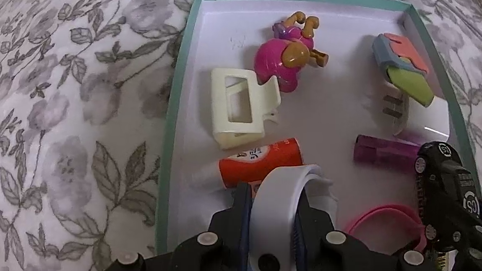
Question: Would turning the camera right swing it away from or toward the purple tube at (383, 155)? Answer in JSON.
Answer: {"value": "toward"}

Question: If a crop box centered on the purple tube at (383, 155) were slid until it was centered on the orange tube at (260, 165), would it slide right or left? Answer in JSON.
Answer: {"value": "left"}

